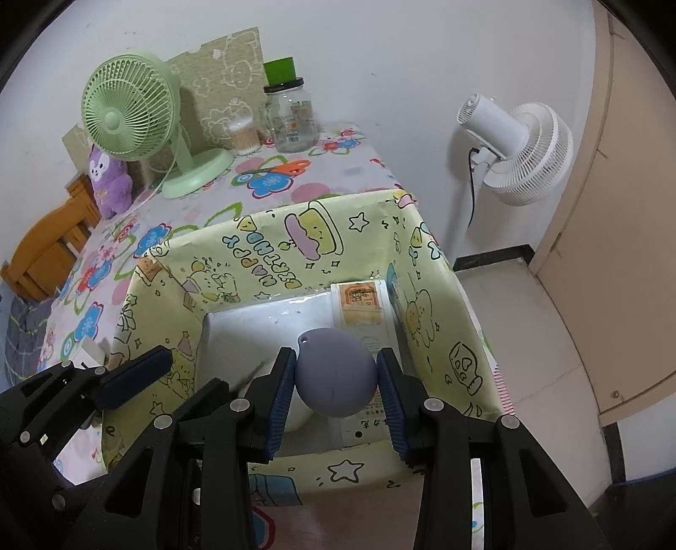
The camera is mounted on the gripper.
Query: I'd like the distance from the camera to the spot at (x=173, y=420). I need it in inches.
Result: 2.5in
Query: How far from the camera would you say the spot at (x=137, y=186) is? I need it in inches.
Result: 20.2in
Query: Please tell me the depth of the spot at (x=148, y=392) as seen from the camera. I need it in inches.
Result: 5.0in
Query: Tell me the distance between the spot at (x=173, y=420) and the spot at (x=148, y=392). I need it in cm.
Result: 9.5cm
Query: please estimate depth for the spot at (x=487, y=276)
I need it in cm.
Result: 109.4cm
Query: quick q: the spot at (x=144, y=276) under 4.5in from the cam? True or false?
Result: false
